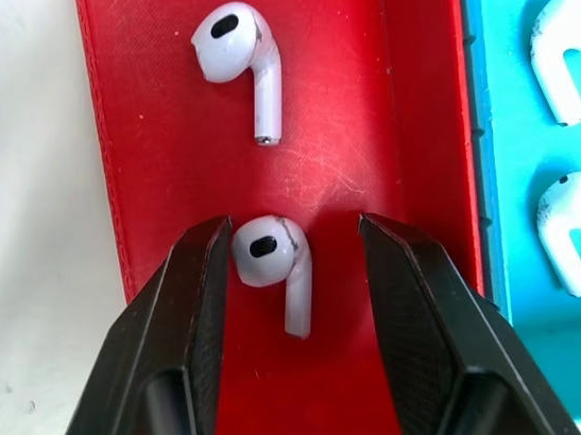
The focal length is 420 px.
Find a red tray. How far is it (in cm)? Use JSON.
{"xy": [358, 5], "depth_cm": 10.4}
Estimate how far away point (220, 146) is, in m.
0.102
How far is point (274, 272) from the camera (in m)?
0.097
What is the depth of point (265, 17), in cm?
10.1
